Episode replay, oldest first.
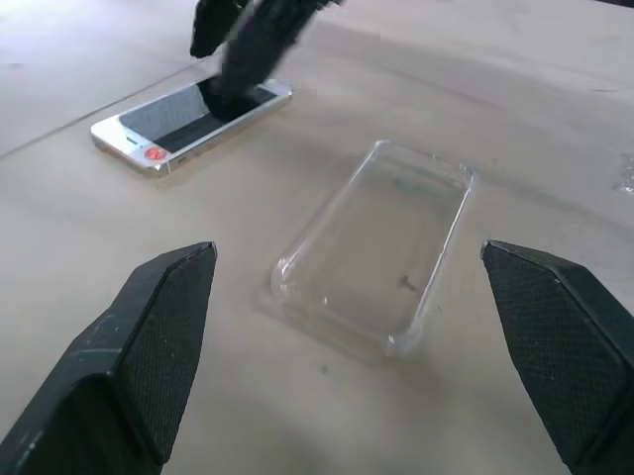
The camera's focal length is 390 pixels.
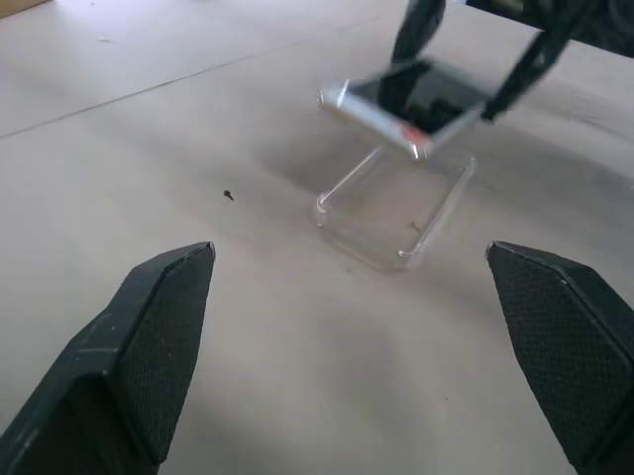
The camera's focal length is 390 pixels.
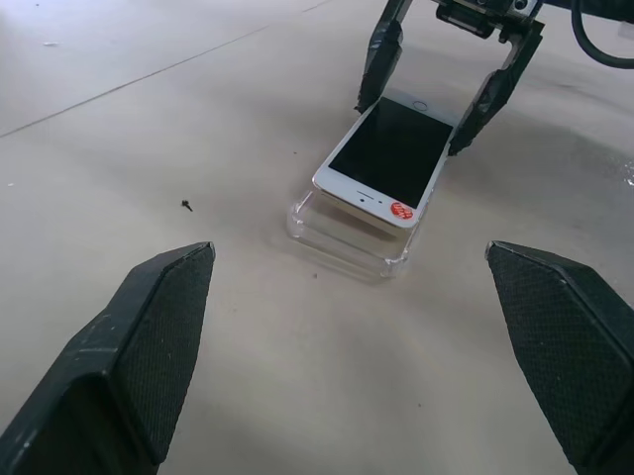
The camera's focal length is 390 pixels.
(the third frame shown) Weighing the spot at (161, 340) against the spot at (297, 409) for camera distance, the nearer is the spot at (161, 340).
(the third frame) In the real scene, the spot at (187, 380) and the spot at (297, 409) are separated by 2.0 in, point to point.
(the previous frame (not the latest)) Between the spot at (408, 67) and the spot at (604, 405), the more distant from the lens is the spot at (408, 67).
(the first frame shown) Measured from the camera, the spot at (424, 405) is 4.7 in away.
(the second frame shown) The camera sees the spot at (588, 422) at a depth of 2.5 in.
